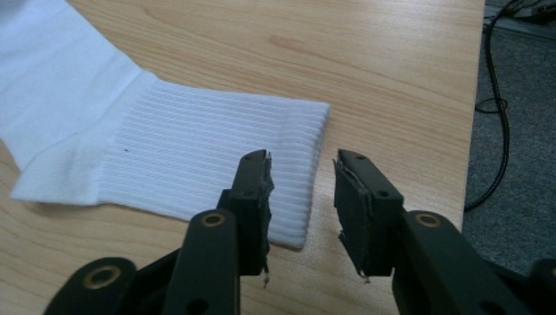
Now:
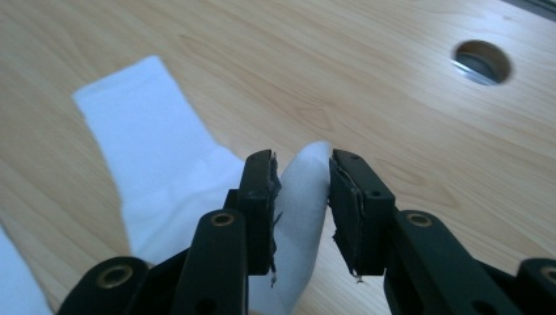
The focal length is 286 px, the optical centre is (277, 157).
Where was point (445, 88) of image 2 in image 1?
out of view
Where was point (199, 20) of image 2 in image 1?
out of view
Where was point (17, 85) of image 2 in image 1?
out of view
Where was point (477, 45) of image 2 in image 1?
out of view
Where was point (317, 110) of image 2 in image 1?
out of view
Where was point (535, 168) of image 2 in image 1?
out of view
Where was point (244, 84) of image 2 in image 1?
out of view
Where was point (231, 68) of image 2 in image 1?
out of view
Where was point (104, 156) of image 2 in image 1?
out of view
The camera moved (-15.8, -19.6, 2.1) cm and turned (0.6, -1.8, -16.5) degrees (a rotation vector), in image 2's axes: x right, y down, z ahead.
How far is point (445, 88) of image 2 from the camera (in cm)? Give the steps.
Same point in image 1: out of view, so can't triangulate
Depth by eye ≈ 22.9 cm
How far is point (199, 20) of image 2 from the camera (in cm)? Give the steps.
Same point in image 1: out of view, so can't triangulate
Depth by eye ≈ 25.4 cm
